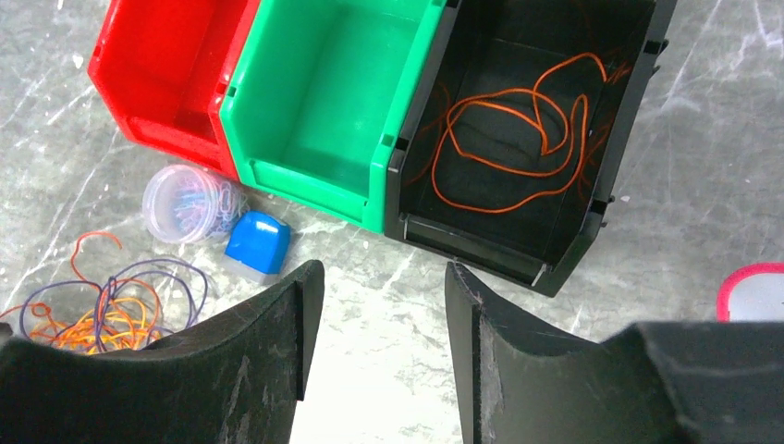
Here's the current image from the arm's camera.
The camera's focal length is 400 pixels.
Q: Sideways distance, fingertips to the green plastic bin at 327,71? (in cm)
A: left 5.5
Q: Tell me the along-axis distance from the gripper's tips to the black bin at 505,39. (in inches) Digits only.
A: 8.5
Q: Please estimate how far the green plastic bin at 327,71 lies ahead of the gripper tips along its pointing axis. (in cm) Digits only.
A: 22.7
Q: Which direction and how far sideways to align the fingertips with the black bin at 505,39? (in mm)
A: right 85
